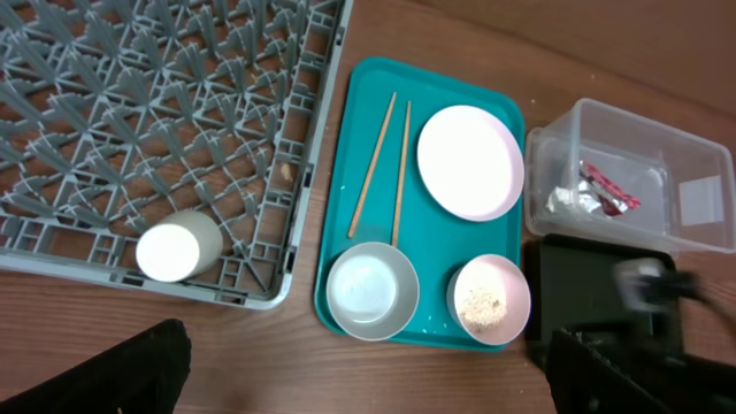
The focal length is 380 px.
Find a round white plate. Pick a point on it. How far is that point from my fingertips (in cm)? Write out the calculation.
Where the fingertips would meet: pixel (365, 340), depth ≈ 9.5 cm
Round white plate: pixel (468, 153), depth ≈ 59.7 cm
Ahead = object depth − fingertip depth = 59.7 − 9.5 = 50.2 cm
Right of the fingertips ≈ 15.9 cm
Down from the fingertips ≈ -12.1 cm
Total distance = √(ahead² + right² + down²) = √(50.2² + 15.9² + (-12.1)²) = 54.0 cm
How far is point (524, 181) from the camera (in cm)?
62.1
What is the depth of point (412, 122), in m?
0.584
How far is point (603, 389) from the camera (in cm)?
7.4
